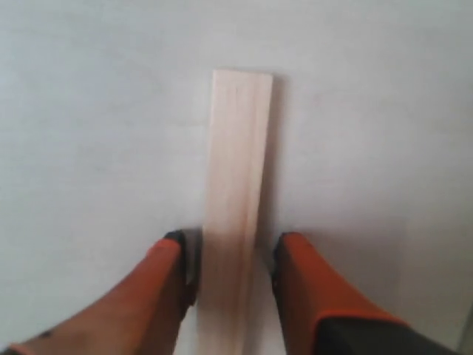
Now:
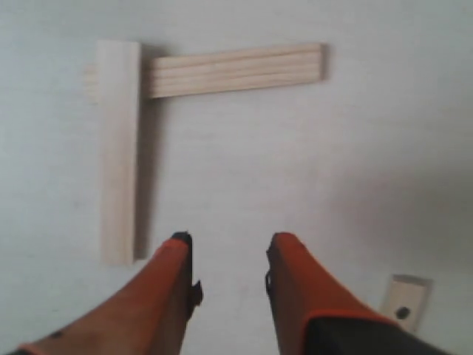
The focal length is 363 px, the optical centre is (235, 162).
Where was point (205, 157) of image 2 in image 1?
out of view
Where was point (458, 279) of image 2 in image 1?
out of view
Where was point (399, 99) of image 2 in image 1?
out of view
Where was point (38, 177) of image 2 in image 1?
out of view
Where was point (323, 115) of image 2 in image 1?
out of view
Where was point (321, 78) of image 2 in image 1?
out of view
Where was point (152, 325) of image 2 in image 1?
on the gripper
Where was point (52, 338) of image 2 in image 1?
on the gripper
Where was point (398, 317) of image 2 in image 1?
out of view
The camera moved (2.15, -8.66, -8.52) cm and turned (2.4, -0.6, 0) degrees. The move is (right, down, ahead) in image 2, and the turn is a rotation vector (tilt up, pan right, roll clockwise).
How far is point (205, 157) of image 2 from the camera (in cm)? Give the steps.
Same point in image 1: out of view, so can't triangulate
Estimated depth ≈ 18.6 cm
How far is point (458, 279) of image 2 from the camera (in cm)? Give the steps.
Same point in image 1: out of view, so can't triangulate
Estimated depth ≈ 20.6 cm
